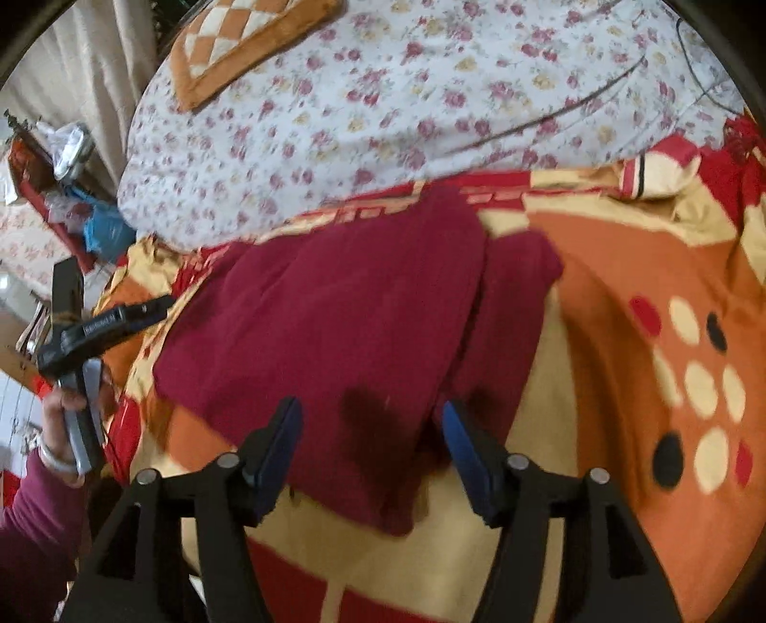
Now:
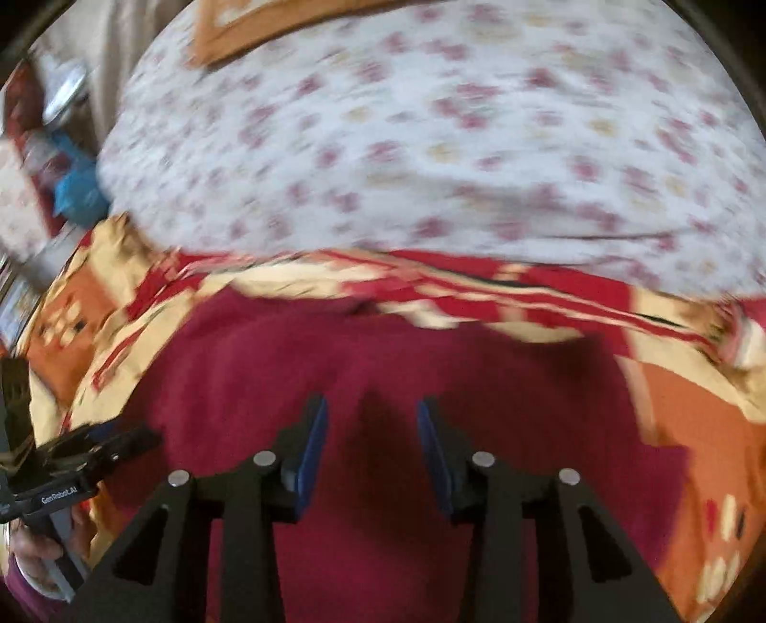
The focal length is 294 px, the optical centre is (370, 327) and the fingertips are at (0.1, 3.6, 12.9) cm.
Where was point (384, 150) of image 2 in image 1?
[322, 136]
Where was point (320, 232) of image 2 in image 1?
[295, 202]
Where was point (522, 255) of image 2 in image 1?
[428, 174]
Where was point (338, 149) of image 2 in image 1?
[294, 144]
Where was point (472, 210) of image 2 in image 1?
[383, 156]
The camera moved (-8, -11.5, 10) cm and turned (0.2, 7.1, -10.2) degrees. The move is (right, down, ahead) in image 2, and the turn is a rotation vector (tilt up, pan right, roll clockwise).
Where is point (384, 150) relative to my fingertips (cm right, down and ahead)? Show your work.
In image 1: (322, 136)
Lens distortion: too large to triangulate
Estimated depth ≈ 25.4 cm
Right of the camera ≈ 1.4 cm
Down from the camera ≈ -17.6 cm
Offset = (right, down, depth) - fingertips = (1.4, -17.6, 25.4) - (0.1, 3.6, 12.9) = (1.3, -21.2, 12.5) cm
Between the fingers? no
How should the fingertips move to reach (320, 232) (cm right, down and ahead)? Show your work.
In image 1: (295, 202)
Lens distortion: too large to triangulate
Estimated depth ≈ 32.3 cm
Right of the camera ≈ -5.7 cm
Down from the camera ≈ -10.9 cm
Offset = (right, down, depth) - fingertips = (-5.7, -10.9, 32.3) - (0.1, 3.6, 12.9) = (-5.8, -14.5, 19.4) cm
Between the fingers? no
